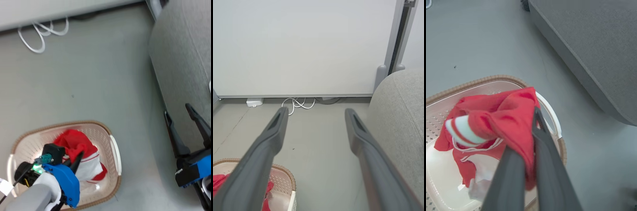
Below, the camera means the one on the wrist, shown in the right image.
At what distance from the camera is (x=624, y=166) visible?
44.6 cm

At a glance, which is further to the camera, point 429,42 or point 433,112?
point 429,42

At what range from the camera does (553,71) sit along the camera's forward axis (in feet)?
1.70

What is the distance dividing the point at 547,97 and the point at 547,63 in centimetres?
14.1

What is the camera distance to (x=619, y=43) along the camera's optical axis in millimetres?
286

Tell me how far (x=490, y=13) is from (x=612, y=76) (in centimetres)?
50.1

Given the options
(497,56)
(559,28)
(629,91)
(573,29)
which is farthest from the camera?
(497,56)

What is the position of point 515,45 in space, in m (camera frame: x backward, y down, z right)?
(-0.515, -0.220, -0.057)

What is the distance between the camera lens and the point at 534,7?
439 mm

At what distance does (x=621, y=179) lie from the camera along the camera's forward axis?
1.405 ft

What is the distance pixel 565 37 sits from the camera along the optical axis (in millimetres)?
391

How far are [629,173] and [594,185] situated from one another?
0.445 ft

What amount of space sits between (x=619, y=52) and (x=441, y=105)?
37.2 centimetres

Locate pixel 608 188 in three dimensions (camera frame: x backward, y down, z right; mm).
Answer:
(-409, 241, 224)

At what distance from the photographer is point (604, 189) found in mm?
405

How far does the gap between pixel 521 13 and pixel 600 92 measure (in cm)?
46.1

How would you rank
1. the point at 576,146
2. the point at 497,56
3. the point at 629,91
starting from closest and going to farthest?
the point at 629,91 < the point at 576,146 < the point at 497,56

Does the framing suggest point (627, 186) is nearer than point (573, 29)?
No

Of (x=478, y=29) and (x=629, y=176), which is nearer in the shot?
(x=629, y=176)

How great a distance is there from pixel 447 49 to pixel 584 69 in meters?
0.42

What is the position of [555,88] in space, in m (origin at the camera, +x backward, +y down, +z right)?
(-0.495, -0.061, 0.085)

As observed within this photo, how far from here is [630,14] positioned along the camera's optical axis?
250 millimetres

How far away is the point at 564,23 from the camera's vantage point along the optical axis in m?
0.37
